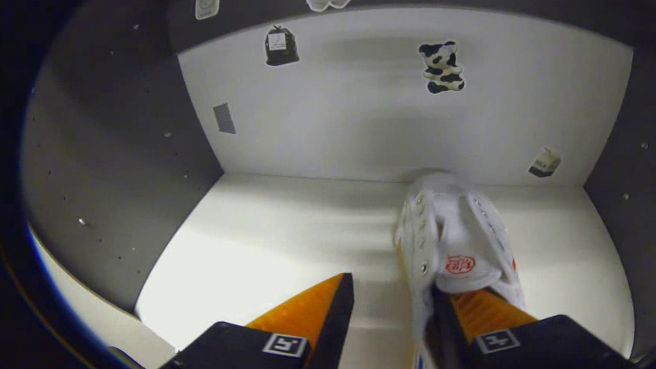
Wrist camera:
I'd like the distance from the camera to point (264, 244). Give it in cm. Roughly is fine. About 24 cm from the camera.
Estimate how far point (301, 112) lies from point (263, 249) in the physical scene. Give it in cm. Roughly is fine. I get 16 cm.
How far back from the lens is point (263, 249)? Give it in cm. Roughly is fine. 23 cm or so.
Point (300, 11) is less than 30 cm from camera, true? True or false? True.
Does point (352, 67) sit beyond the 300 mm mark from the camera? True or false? False.
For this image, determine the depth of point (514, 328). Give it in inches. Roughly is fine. I'd say 2 in.
